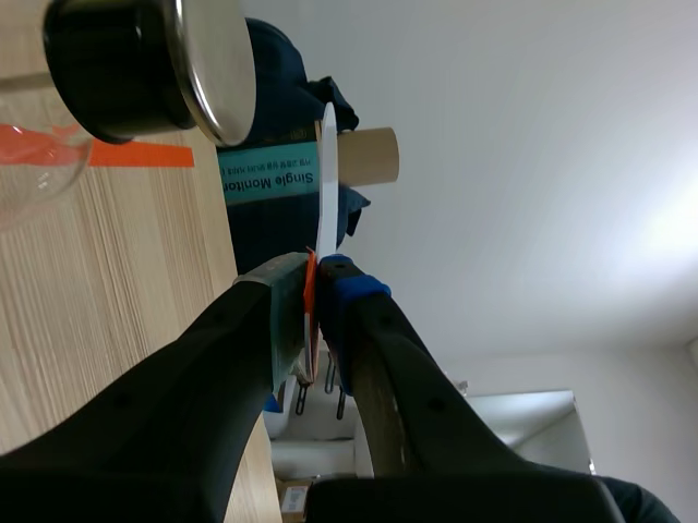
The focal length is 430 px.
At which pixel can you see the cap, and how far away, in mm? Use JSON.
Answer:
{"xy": [214, 67], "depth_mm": 109}

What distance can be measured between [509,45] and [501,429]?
2561 millimetres

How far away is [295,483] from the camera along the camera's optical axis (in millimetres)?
2239

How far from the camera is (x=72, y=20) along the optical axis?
10.4 cm

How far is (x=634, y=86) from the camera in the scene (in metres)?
1.028

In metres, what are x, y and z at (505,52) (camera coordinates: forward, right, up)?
(0.970, 0.343, 0.474)

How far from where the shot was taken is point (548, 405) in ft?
8.188

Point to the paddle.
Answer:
(324, 174)

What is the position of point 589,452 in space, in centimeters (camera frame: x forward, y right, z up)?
(223.7, 124.0, -103.1)

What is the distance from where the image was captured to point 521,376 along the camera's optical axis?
247.2 cm

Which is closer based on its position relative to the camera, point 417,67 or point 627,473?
point 417,67

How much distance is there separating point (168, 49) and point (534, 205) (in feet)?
4.724

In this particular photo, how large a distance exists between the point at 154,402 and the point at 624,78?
1252 millimetres

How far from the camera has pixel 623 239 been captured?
5.028ft

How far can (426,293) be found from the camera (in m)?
1.879

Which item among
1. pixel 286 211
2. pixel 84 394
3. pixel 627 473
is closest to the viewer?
pixel 84 394

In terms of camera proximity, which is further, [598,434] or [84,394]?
[598,434]

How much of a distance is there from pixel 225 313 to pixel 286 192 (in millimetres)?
495

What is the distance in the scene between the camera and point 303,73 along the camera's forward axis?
0.632 m
